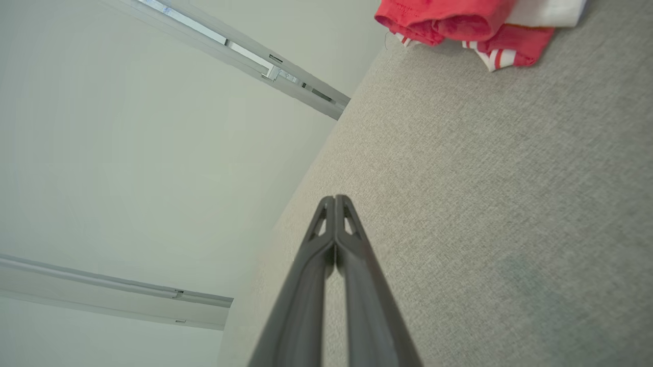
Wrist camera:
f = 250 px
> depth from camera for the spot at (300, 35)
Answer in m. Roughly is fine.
I'd say 0.64 m.
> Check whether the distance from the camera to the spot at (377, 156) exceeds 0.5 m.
Nope.
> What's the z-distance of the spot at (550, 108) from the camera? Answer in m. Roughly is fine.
The camera is 0.14 m from the spot at (550, 108).
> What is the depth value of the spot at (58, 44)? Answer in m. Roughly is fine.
Looks like 0.53 m.
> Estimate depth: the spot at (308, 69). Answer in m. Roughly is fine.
About 0.69 m.
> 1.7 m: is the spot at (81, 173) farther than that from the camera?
Nope.
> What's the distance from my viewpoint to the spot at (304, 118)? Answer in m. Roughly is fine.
0.76 m.
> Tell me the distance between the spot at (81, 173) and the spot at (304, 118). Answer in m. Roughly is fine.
They're about 0.68 m apart.
